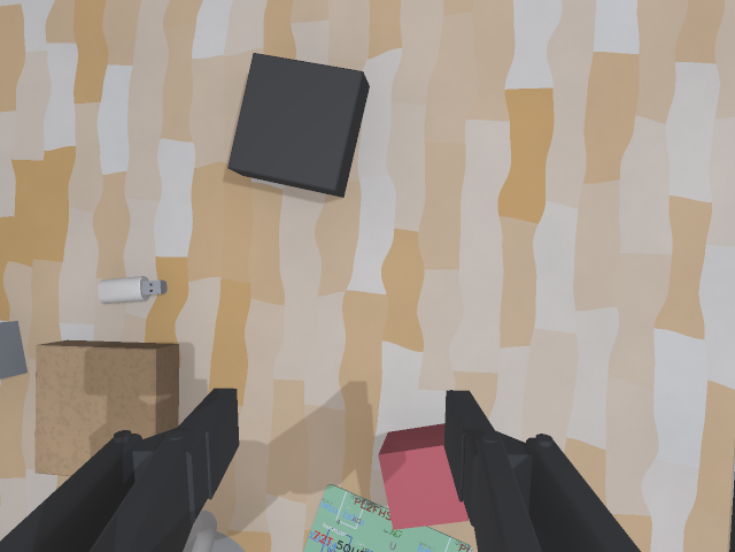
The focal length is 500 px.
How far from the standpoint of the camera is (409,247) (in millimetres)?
275

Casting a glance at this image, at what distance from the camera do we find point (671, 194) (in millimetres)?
252

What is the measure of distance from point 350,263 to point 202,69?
0.482 feet

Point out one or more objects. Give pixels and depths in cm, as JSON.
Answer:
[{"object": "block", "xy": [419, 478], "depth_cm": 23.7}, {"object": "box", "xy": [299, 123], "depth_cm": 26.3}, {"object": "plug", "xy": [129, 289], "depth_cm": 29.3}]

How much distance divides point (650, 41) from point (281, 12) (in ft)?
0.655

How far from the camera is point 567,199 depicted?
10.27 inches

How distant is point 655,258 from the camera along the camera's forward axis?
0.253 meters

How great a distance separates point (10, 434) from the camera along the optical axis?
1.044 feet

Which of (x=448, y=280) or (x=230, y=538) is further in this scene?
(x=230, y=538)

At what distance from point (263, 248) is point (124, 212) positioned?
0.093m

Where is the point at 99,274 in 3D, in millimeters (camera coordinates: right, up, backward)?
(-166, 1, -308)

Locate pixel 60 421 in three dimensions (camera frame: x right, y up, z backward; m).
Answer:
(-0.175, -0.083, -0.284)

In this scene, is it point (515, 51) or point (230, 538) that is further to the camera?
point (230, 538)

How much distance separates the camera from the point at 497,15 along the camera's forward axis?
0.877 feet

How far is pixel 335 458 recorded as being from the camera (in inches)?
11.09

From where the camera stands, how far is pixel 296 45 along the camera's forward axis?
0.941ft

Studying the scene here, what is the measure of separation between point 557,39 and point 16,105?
1.081 ft
